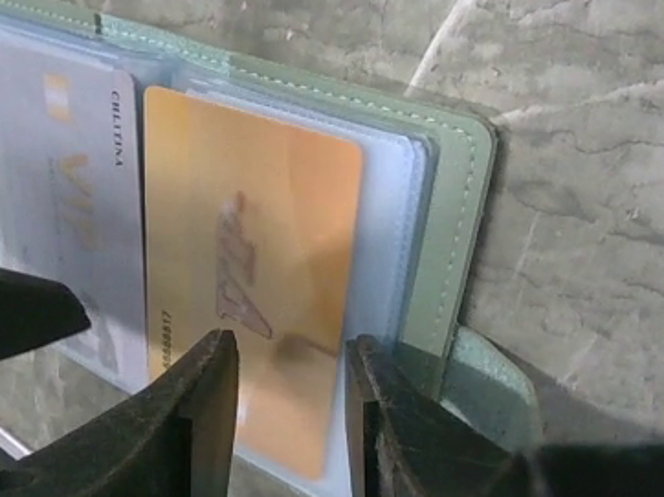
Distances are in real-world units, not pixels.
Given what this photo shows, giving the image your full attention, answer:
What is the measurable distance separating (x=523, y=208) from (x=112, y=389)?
151mm

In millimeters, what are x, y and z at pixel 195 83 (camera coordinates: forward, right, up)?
(155, -29, 35)

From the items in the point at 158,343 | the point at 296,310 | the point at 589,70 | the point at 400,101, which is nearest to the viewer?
the point at 589,70

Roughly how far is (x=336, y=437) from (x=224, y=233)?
0.05m

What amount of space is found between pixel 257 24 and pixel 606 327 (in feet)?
0.29

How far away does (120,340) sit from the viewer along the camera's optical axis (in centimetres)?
19.2

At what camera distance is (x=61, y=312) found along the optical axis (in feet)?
0.54

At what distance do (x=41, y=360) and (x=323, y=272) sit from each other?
0.467 feet

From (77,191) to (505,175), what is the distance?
0.11 metres

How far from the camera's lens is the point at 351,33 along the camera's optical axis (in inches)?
5.37

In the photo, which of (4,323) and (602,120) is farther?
(4,323)

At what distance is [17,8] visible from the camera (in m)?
0.19

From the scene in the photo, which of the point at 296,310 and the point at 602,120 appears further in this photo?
the point at 296,310

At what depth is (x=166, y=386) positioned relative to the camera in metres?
0.12

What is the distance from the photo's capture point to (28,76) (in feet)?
0.59

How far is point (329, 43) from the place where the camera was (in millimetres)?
140

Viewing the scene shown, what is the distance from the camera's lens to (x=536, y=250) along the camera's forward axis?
0.422 feet

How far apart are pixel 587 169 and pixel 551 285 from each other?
0.073 ft

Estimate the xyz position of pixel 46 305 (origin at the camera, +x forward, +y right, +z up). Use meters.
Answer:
(0.162, -0.065, -0.013)

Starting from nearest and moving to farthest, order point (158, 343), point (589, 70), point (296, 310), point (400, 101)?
point (589, 70), point (400, 101), point (296, 310), point (158, 343)

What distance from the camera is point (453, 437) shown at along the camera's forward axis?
0.295 feet

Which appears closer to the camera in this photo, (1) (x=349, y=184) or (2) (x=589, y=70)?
(2) (x=589, y=70)

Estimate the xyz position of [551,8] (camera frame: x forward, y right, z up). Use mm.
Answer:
(114, 34, 38)
